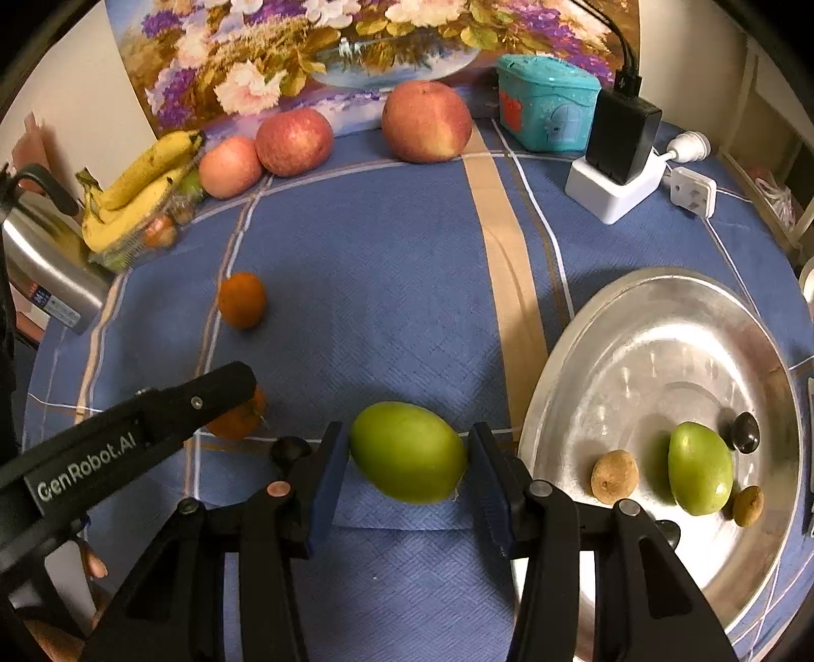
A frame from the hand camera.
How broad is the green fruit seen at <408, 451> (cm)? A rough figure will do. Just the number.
5
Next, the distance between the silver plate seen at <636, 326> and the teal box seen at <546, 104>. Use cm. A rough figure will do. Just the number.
19
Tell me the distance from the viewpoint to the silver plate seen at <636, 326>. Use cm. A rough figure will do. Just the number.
14
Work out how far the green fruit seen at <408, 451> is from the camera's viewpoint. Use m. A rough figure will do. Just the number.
0.11
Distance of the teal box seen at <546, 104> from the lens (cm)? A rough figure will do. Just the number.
18
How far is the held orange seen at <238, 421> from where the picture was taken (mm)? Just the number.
131
